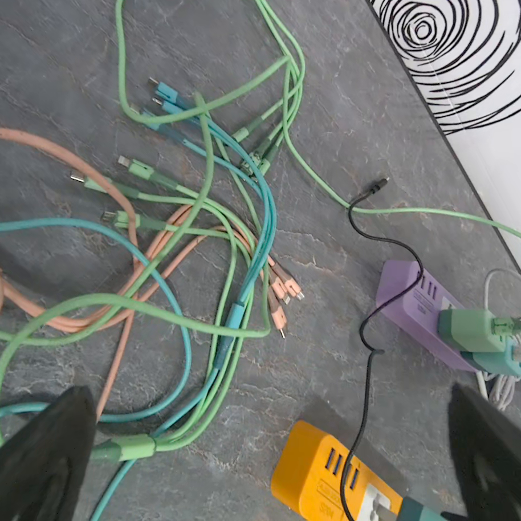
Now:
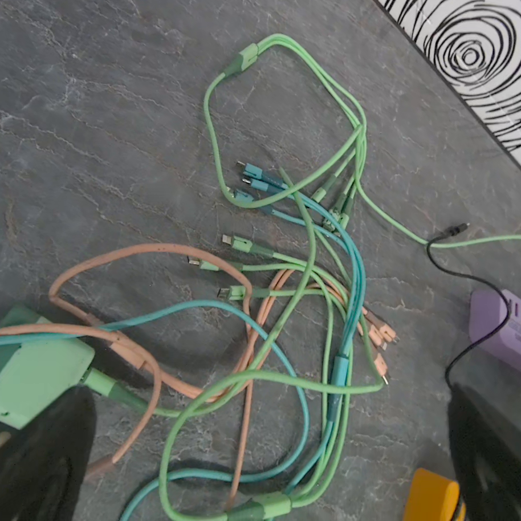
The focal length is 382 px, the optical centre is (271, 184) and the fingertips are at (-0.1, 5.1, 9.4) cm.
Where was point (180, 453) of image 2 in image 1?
[32, 385]
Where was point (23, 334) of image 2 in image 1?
out of view
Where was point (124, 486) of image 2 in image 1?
out of view
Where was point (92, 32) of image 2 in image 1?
out of view
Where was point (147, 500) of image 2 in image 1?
out of view
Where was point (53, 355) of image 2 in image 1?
out of view
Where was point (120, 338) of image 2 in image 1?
out of view
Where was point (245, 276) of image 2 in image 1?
[132, 201]
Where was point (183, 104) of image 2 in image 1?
out of view
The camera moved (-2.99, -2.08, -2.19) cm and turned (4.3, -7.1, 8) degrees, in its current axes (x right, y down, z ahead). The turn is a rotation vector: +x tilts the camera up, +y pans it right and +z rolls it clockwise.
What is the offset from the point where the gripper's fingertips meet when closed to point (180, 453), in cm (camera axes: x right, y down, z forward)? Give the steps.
In image 1: (32, 385)
Lens distortion: small
Without the rotation = (32, 385) rotated by (-4.3, 7.1, -8) degrees = (115, 437)
Parallax in x = 115 − 180 = -65 px
Pixels from centre = 115 − 271 = -156 px
Depth = (focal length × move right − pixels from centre × move ahead) / parallax = (382 × (-2.99) − (-156) × (-2.19)) / (-65) = (-1142.18 − 341.64) / (-65) = -1483.82 / (-65) = 22.8 cm
Right of the camera ≈ -5.4 cm
Down from the camera ≈ 15.0 cm
From the fingertips = (right, down, depth) − fingertips = (-5.4, 15.0, 22.8) − (-0.1, 5.1, 9.4) = (-5.3, 9.9, 13.4) cm
Between the fingers? no
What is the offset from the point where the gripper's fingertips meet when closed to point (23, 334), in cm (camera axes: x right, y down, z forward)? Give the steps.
In image 1: out of view, so can't triangulate
Estimated depth ≈ 17.7 cm
Right of the camera ≈ -11.5 cm
Down from the camera ≈ 6.5 cm
From the fingertips = (right, down, depth) − fingertips = (-11.5, 6.5, 17.7) − (-0.1, 5.1, 9.4) = (-11.4, 1.4, 8.3) cm
Between the fingers? no
